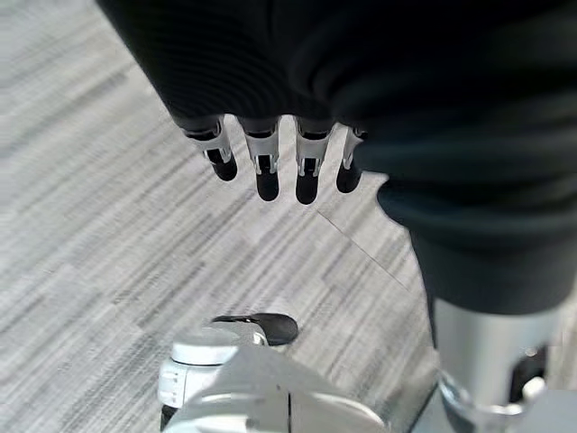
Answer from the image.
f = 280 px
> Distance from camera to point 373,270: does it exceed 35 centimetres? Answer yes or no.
Yes.
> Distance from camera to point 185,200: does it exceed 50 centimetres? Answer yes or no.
Yes.
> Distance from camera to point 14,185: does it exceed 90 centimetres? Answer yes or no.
No.
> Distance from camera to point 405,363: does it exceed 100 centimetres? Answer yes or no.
No.
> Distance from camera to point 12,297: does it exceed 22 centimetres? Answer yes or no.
Yes.
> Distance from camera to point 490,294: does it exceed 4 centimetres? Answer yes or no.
Yes.
